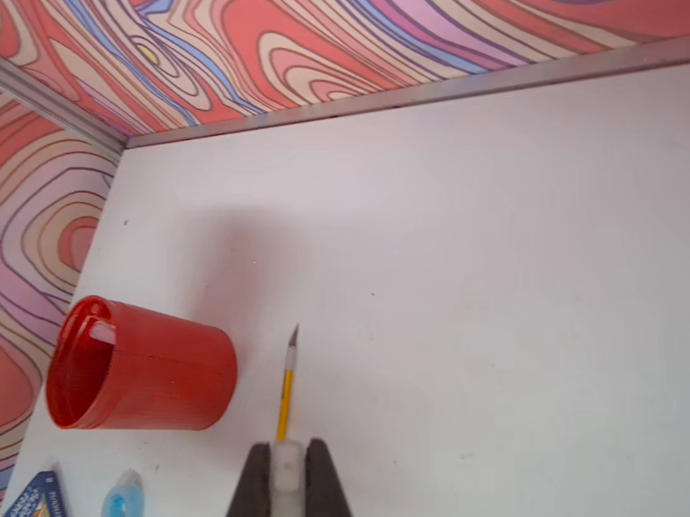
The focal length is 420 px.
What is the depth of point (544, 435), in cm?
29.5
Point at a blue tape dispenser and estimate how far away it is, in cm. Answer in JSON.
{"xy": [121, 507], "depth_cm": 46.9}
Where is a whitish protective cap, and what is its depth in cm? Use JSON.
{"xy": [288, 470], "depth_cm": 8.8}
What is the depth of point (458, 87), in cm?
43.9
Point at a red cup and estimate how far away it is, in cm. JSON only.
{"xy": [160, 370], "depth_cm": 37.5}
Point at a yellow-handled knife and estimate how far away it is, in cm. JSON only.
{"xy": [285, 396], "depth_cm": 41.5}
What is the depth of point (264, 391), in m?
0.434
